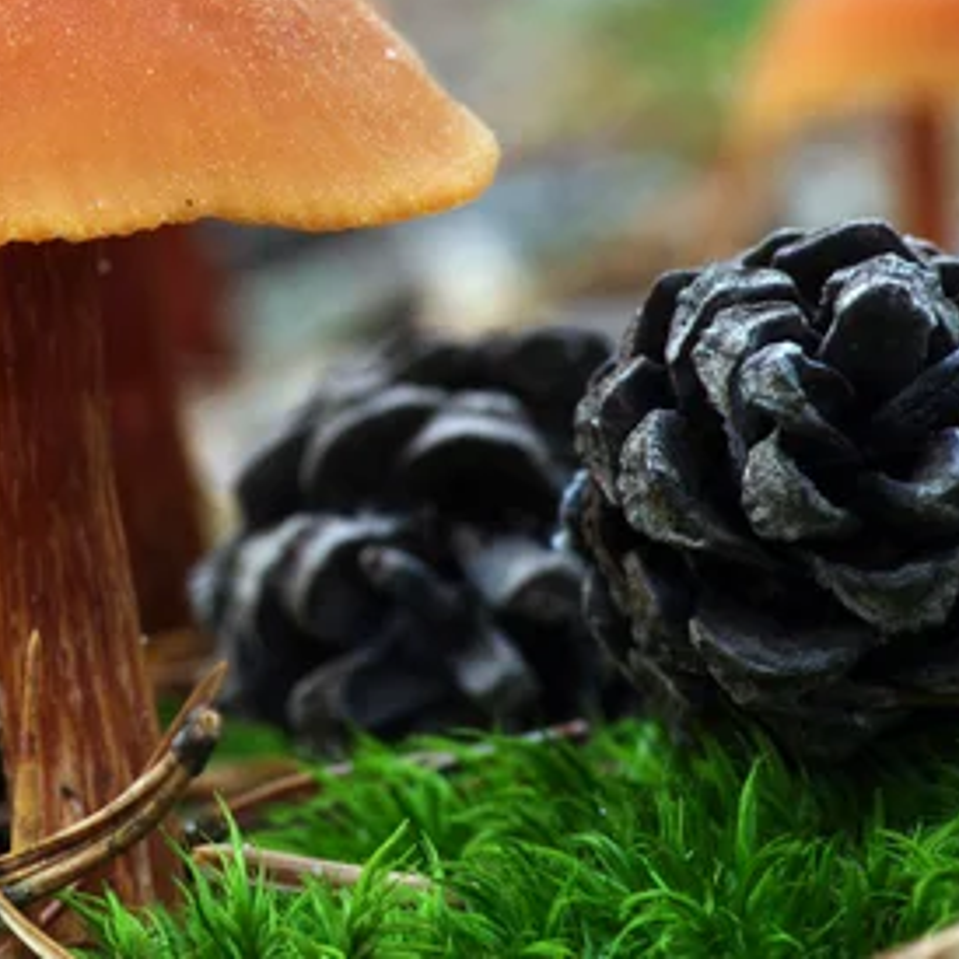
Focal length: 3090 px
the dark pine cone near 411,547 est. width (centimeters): 3
